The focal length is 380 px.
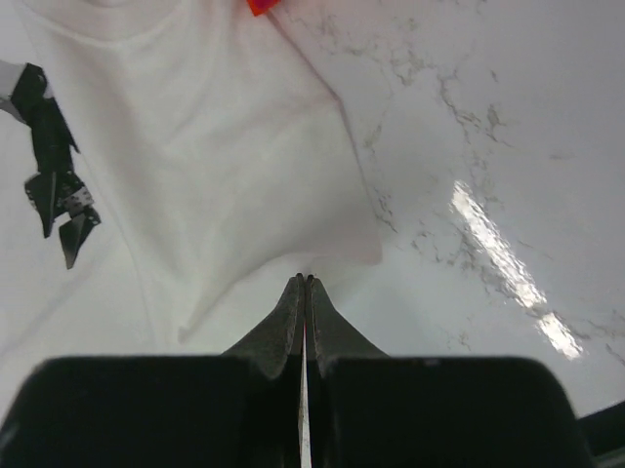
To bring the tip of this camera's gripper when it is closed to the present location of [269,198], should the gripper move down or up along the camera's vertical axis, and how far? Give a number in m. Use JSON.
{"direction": "up", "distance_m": 0.045}

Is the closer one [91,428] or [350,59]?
[91,428]

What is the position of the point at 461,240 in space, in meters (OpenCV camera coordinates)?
(0.088, 0.003, 0.222)

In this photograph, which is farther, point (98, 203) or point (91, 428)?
point (98, 203)

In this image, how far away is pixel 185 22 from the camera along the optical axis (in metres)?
0.250

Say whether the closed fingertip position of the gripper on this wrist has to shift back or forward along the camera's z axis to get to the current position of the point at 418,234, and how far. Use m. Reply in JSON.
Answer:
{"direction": "forward", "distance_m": 0.079}

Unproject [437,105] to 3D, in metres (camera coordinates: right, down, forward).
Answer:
(0.072, -0.073, 0.216)

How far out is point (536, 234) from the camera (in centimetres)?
21.1

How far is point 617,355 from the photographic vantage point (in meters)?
0.208

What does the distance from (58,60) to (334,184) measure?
23.1 centimetres

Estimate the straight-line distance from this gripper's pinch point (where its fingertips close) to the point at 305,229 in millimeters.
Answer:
101

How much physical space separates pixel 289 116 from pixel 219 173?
0.201 ft

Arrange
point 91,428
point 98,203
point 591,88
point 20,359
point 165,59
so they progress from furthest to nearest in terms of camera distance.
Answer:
1. point 20,359
2. point 98,203
3. point 165,59
4. point 591,88
5. point 91,428

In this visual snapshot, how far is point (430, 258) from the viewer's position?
228 mm

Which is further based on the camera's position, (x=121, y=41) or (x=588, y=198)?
(x=121, y=41)

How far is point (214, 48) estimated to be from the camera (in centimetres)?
24.7

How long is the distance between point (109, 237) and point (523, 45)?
0.300 m

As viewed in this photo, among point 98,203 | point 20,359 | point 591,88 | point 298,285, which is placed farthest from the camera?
point 20,359

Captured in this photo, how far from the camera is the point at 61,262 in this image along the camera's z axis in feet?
1.009

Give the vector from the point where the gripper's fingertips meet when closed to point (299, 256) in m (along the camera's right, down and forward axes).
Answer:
(-0.006, -0.006, 0.102)

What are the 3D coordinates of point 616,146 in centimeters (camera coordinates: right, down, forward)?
(15.8, -4.6, 19.5)

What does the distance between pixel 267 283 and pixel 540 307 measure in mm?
167

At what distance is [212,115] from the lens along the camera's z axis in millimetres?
254

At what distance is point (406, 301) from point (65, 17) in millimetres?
314

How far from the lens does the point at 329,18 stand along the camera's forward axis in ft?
0.740

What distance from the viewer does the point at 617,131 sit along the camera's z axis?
0.194 metres

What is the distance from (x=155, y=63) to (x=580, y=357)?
32.3 centimetres
